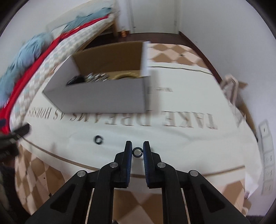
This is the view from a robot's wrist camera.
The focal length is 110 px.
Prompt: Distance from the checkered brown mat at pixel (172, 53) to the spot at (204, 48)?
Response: 44.2 in

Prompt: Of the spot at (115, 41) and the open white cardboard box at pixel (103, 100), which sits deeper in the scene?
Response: The spot at (115, 41)

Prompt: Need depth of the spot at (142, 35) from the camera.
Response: 57.8 in

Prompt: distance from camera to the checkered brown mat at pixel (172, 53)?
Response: 10.2 in

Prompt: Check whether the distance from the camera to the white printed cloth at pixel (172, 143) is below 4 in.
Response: No

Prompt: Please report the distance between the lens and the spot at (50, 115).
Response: 7.4 in

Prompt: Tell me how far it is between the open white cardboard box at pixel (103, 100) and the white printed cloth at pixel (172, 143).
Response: 4.5 in

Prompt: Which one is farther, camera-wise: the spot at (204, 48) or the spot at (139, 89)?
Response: The spot at (204, 48)

